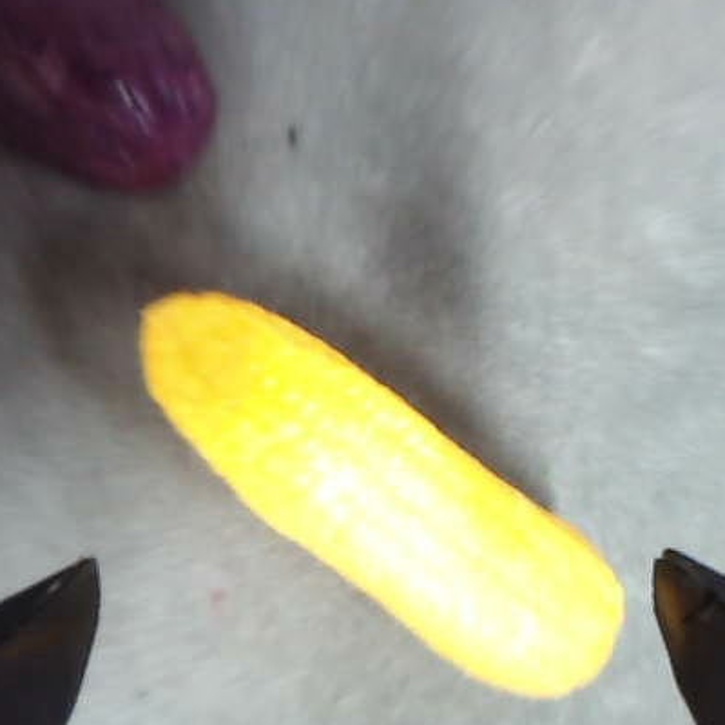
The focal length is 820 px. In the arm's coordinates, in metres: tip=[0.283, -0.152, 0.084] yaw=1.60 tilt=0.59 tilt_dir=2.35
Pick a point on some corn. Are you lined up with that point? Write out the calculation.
Corn: at (376, 495)
Spot straight below the gripper: (245, 536)
Error right in the picture ≈ 0.014 m
Error up in the picture ≈ 0.012 m
Picture right, in the arm's axes = (cos(yaw), sin(yaw)) = (cos(1.60), sin(1.60)) = (-0.029, 1.000)
Picture up, in the arm's axes = (-sin(yaw), cos(yaw)) = (-1.000, -0.029)
Move = error right × picture right + error up × picture up = 0.014 × (-0.029, 1.000) + 0.012 × (-1.000, -0.029) = (-0.012, 0.014) m
Goal = tip + move = (0.283, -0.152) + (-0.012, 0.014) = (0.271, -0.138) m
Distance to move = √((-0.012)² + 0.014²) = 0.018 m
Lined up (within 0.02 m)? 0.018 < 0.02, so yes
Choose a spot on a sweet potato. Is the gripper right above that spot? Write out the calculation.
Sweet potato: at (60, 71)
Spot straight below the gripper: (245, 536)
Error right in the picture ≈ -0.045 m
Error up in the picture ≈ 0.088 m
Picture right, in the arm's axes = (cos(yaw), sin(yaw)) = (cos(1.60), sin(1.60)) = (-0.029, 1.000)
Picture up, in the arm's axes = (-sin(yaw), cos(yaw)) = (-1.000, -0.029)
Move = error right × picture right + error up × picture up = -0.045 × (-0.029, 1.000) + 0.088 × (-1.000, -0.029) = (-0.087, -0.048) m
Goal = tip + move = (0.283, -0.152) + (-0.087, -0.048) = (0.196, -0.200) m
Distance to move = √((-0.087)² + (-0.048)²) = 0.099 m
Lined up (within 0.02 m)? 0.099 ≥ 0.02, so no
